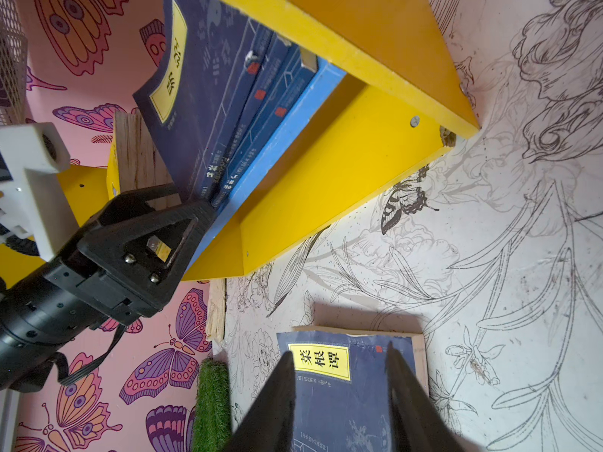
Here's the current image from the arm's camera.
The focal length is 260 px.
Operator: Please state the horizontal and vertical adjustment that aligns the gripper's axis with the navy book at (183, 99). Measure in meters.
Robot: Left 0.117 meters / up 0.077 meters
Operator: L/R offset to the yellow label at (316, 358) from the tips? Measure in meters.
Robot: Left 0.023 meters
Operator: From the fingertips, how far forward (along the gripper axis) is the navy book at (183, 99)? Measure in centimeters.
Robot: ~15.5 centimeters
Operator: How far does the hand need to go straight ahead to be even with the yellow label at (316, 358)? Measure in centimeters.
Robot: ~13.5 centimeters
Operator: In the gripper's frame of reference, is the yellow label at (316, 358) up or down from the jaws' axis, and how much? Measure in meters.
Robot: Down 0.180 meters
